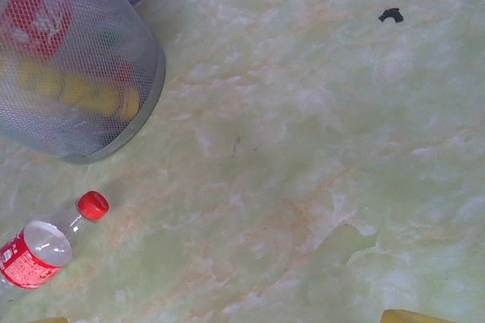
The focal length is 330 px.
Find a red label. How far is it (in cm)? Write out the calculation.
Location: (18, 264)
Opposite edges: (5, 245), (43, 282)
Size in pixels = sqrt((43 - 5)**2 + (282 - 245)**2) = 53 px
True size ~ 5.7 cm
Depth = focal length * true size / size in pixels = 330 * 5.7 / 53 = 35.5 cm
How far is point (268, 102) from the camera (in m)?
0.334
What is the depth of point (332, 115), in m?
0.300
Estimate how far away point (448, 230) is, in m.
0.235
